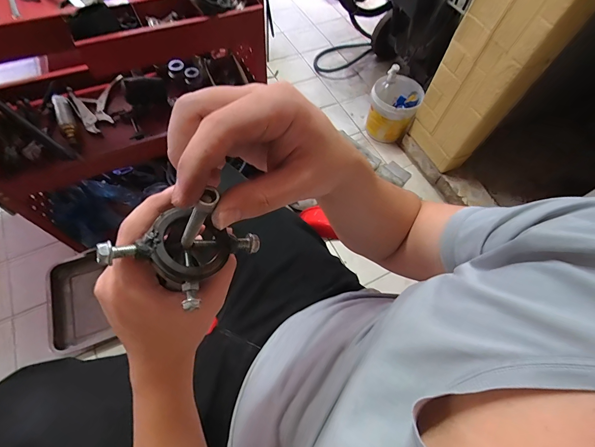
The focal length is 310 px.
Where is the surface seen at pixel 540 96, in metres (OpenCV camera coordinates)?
(0.745, -0.390, 0.937)

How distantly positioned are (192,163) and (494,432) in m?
0.209

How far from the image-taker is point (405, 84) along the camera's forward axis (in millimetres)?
1151

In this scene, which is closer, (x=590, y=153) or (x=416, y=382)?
(x=416, y=382)

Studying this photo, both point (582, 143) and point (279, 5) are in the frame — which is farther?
point (279, 5)

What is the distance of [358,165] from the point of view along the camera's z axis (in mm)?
229

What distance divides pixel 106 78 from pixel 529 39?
106.6 centimetres

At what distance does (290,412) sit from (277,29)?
1610mm

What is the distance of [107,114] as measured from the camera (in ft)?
2.635

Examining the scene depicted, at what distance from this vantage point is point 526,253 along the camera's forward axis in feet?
0.725

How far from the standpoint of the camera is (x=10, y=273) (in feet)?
3.081

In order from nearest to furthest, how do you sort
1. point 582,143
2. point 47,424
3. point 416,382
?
point 416,382 → point 47,424 → point 582,143

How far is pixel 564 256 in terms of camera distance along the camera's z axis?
202mm

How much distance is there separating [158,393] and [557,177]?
1.577 meters

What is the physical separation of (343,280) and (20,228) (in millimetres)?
1102

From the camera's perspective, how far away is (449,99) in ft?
3.272

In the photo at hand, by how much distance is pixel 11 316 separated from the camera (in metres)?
0.890

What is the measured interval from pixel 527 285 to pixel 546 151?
128.0cm

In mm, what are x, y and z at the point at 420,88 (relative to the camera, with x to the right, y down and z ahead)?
(454, -500, 1132)

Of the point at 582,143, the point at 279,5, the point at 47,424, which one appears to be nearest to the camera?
the point at 47,424

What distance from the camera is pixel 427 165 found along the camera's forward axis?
118.7 centimetres

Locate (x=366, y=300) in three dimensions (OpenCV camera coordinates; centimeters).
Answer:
(8.4, 9.5, 37.4)
